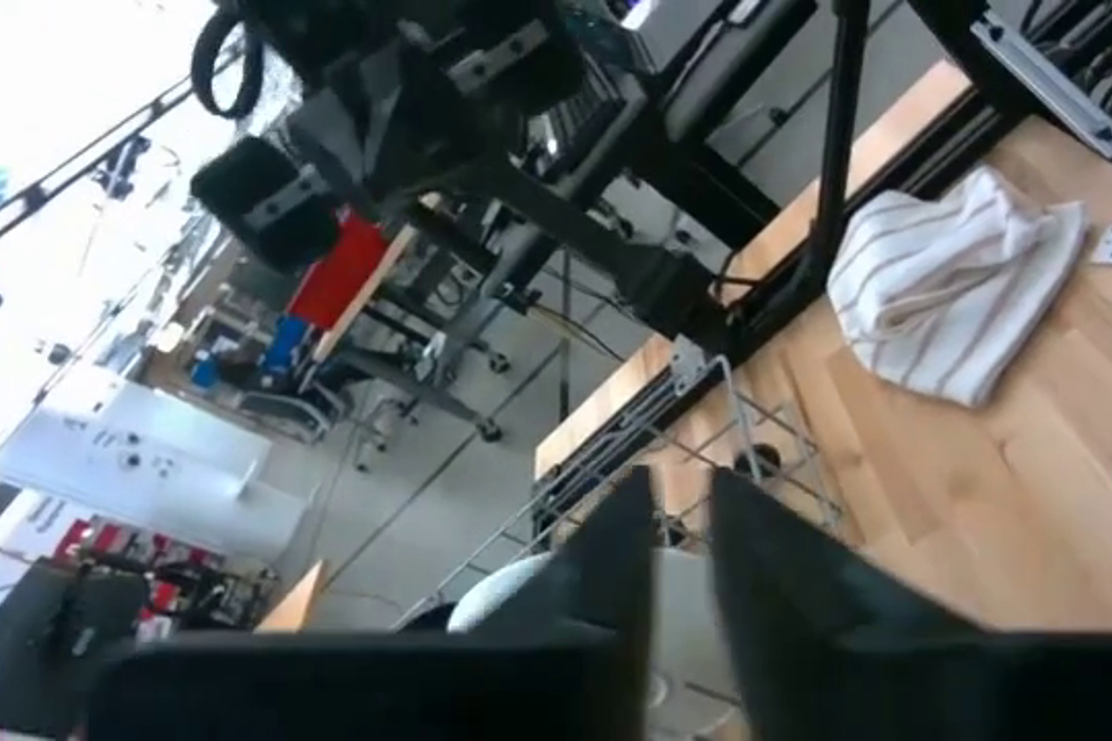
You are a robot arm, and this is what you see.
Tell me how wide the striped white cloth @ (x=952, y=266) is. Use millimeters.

Looks like 182 millimeters.

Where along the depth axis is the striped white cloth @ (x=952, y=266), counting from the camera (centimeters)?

The camera is 52.7 centimeters from the striped white cloth @ (x=952, y=266).

